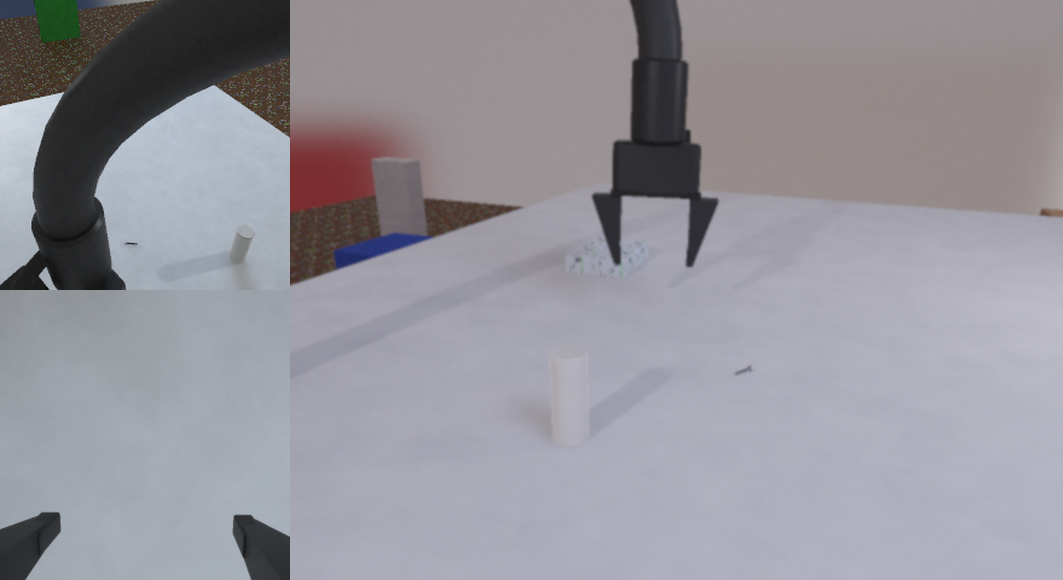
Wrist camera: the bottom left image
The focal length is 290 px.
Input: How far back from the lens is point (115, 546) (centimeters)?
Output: 19.2 centimetres
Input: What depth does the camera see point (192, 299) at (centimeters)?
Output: 16.3 centimetres
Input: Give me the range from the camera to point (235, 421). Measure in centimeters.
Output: 17.0 centimetres
